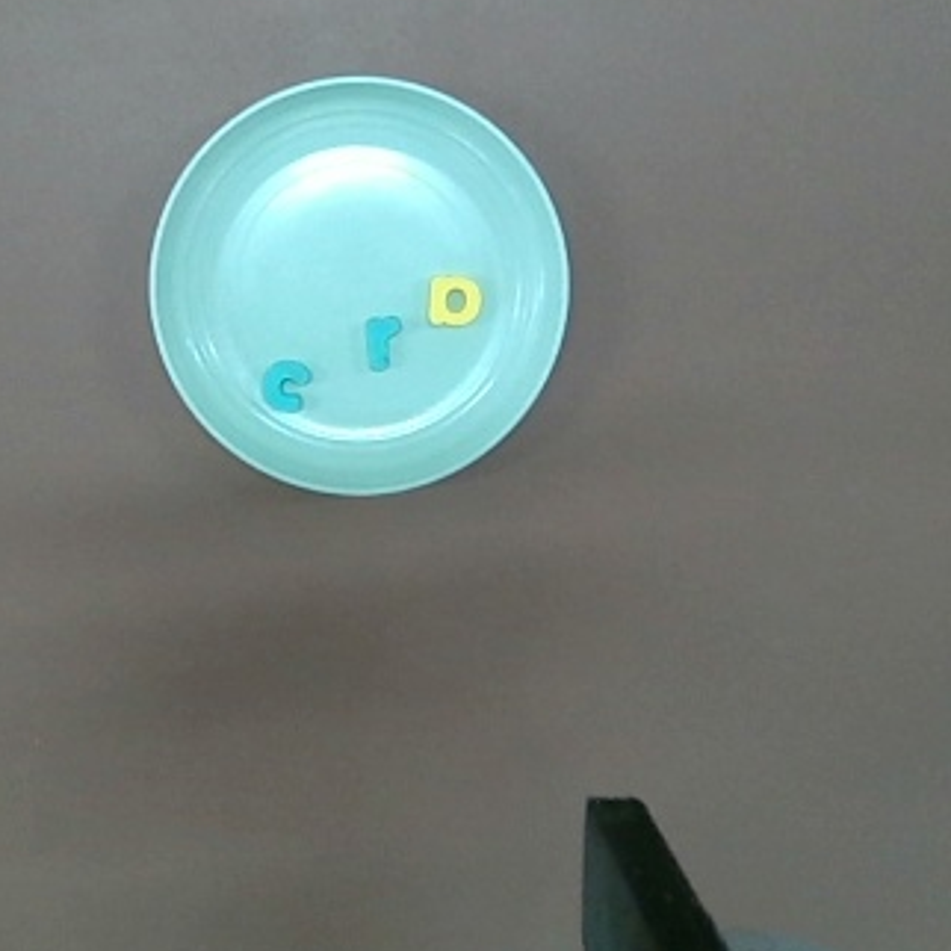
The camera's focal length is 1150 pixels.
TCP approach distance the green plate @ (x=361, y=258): 15.8 inches
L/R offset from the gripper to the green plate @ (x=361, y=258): right by 1.1 inches
